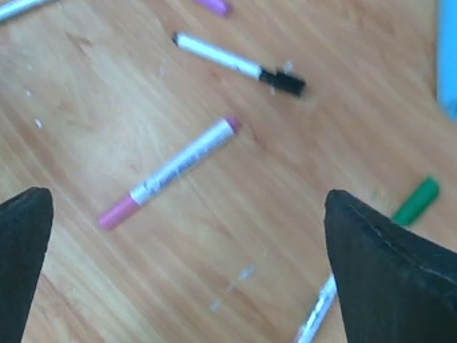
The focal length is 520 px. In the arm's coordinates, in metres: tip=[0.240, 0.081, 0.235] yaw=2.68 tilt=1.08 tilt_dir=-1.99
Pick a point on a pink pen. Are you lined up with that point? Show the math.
Pink pen: pixel (229, 126)
Where the gripper would land if lowered straight down: (222, 231)
Error right in the picture ≈ 0.006 m
Error up in the picture ≈ 0.074 m
Picture right, in the arm's axes = (cos(yaw), sin(yaw)) = (cos(2.68), sin(2.68)) = (-0.895, 0.445)
Picture up, in the arm's axes = (-sin(yaw), cos(yaw)) = (-0.445, -0.895)
Move = error right × picture right + error up × picture up = 0.006 × (-0.895, 0.445) + 0.074 × (-0.445, -0.895) = (-0.038, -0.064) m
Goal = tip + move = (0.240, 0.081) + (-0.038, -0.064) = (0.202, 0.017) m
Length of the move = √((-0.038)² + (-0.064)²) = 0.074 m
Lined up (within 0.02 m)? 0.074 ≥ 0.02, so no
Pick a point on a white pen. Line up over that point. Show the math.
White pen: pixel (279, 79)
Where the gripper would land if lowered straight down: (222, 231)
Error right in the picture ≈ 0.042 m
Error up in the picture ≈ 0.107 m
Picture right, in the arm's axes = (cos(yaw), sin(yaw)) = (cos(2.68), sin(2.68)) = (-0.895, 0.445)
Picture up, in the arm's axes = (-sin(yaw), cos(yaw)) = (-0.445, -0.895)
Move = error right × picture right + error up × picture up = 0.042 × (-0.895, 0.445) + 0.107 × (-0.445, -0.895) = (-0.085, -0.077) m
Goal = tip + move = (0.240, 0.081) + (-0.085, -0.077) = (0.155, 0.004) m
Length of the move = √((-0.085)² + (-0.077)²) = 0.115 m
Lined up before moving (within 0.02 m)? 0.115 ≥ 0.02, so no
